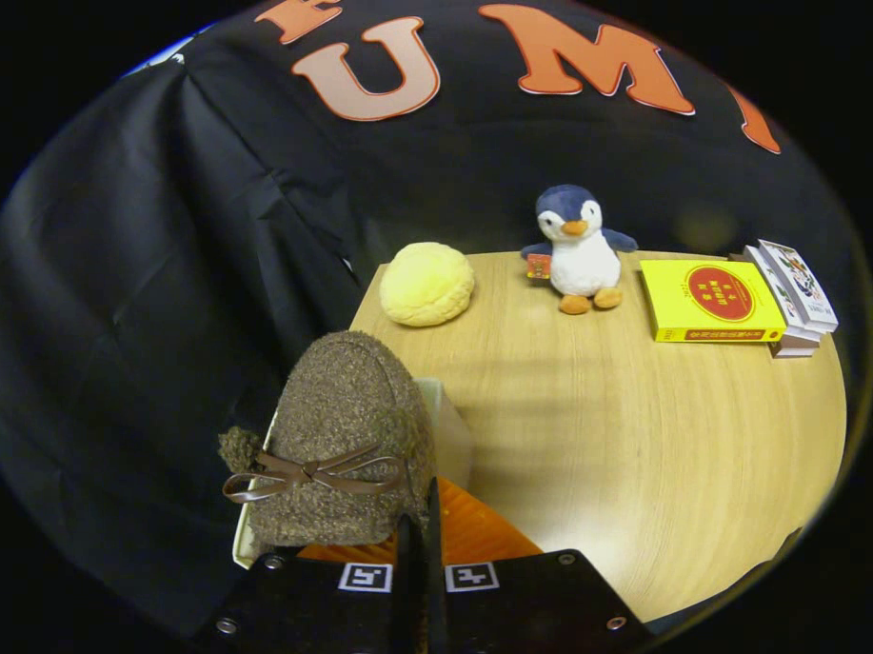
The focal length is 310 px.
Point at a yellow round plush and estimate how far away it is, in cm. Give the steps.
Position in the image: (427, 284)
Endpoints: (384, 273), (469, 297)
Apparent size = sqrt((469 - 384)^2 + (297 - 273)^2) = 88 px
Real size: about 15.0 cm
Depth = focal length * real size / apparent size = 310 * 15.0 / 88 = 52.8 cm
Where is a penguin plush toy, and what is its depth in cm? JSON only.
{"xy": [584, 244], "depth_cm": 39.3}
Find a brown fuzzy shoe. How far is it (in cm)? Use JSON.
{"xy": [343, 472], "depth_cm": 11.9}
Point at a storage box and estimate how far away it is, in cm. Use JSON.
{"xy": [452, 439], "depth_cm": 30.2}
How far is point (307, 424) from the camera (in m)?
0.145
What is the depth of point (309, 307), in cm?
95.2
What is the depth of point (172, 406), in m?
0.489
